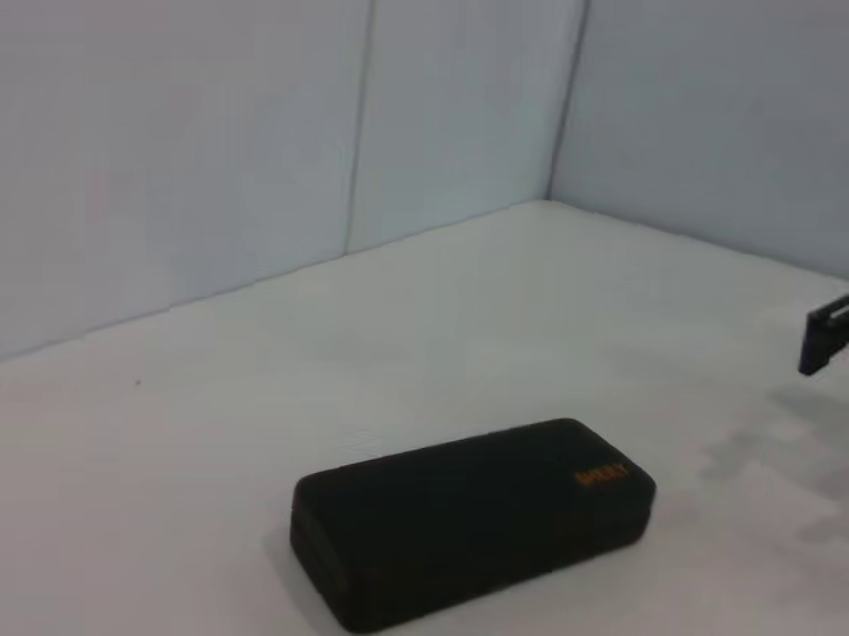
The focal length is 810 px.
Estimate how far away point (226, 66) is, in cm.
52.6
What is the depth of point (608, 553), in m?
0.375
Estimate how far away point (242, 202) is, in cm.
57.7
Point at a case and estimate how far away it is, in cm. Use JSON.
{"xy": [471, 520], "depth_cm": 33.9}
